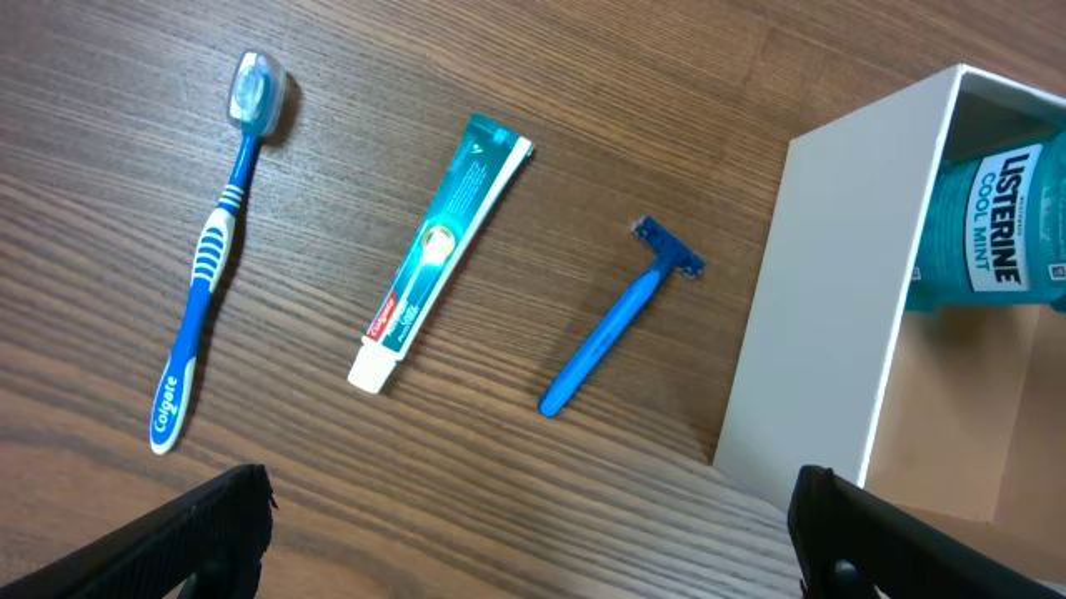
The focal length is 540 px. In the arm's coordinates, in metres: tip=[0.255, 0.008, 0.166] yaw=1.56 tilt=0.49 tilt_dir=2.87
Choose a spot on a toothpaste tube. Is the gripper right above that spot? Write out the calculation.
Toothpaste tube: at (493, 152)
Going straight down, the gripper lands at: (483, 374)
Error right in the image ~ 0.004 m
Error up in the image ~ 0.108 m
Image right, in the arm's axes = (cos(yaw), sin(yaw)) = (cos(1.56), sin(1.56)) = (0.011, 1.000)
Image up, in the arm's axes = (-sin(yaw), cos(yaw)) = (-1.000, 0.011)
Move = error right * image right + error up * image up = 0.004 * (0.011, 1.000) + 0.108 * (-1.000, 0.011) = (-0.108, 0.005) m
New position = tip + move = (0.255, 0.008) + (-0.108, 0.005) = (0.147, 0.013) m
Distance to move = sqrt((-0.108)**2 + 0.005**2) = 0.108 m
Lined up (within 0.02 m)? 0.108 >= 0.02, so no
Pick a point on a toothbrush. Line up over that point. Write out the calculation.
Toothbrush: at (257, 89)
Going straight down, the gripper lands at: (483, 374)
Error right in the image ~ -0.100 m
Error up in the image ~ 0.128 m
Image right, in the arm's axes = (cos(yaw), sin(yaw)) = (cos(1.56), sin(1.56)) = (0.011, 1.000)
Image up, in the arm's axes = (-sin(yaw), cos(yaw)) = (-1.000, 0.011)
Move = error right * image right + error up * image up = -0.100 * (0.011, 1.000) + 0.128 * (-1.000, 0.011) = (-0.129, -0.099) m
New position = tip + move = (0.255, 0.008) + (-0.129, -0.099) = (0.126, -0.091) m
Distance to move = sqrt((-0.129)**2 + (-0.099)**2) = 0.163 m
Already lined up (within 0.02 m)? 0.163 >= 0.02, so no
